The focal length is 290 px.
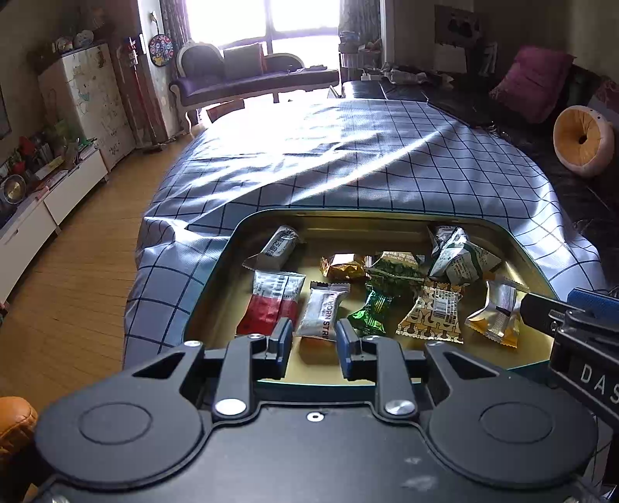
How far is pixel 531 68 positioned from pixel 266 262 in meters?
2.149

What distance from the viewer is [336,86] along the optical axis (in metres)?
2.492

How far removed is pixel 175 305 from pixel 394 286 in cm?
19.9

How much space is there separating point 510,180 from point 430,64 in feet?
7.192

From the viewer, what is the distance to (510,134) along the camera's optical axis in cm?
111.2

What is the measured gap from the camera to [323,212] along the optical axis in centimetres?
33.1

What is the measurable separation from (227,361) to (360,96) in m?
1.978

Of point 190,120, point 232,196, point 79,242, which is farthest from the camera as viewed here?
point 190,120

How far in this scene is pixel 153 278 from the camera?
0.242 meters

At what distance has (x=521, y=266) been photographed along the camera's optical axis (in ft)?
0.847

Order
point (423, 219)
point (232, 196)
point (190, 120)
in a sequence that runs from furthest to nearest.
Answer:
point (190, 120) > point (232, 196) > point (423, 219)

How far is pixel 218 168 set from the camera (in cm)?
44.4

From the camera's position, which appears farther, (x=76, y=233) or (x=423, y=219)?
(x=76, y=233)

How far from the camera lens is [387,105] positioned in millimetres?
605

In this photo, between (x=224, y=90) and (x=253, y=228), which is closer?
(x=253, y=228)

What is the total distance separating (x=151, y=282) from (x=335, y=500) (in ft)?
0.852

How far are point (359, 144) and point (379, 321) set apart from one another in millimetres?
334

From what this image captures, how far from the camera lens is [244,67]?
2.474m

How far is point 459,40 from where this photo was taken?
5.873 feet

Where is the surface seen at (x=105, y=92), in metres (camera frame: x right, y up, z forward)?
(-2.007, 1.509, 1.853)

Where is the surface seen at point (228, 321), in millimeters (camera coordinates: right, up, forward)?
(-80, -61, 245)

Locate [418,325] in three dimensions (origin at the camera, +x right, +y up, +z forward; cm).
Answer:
(8.2, -5.9, 22.2)

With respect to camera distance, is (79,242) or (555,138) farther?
(79,242)
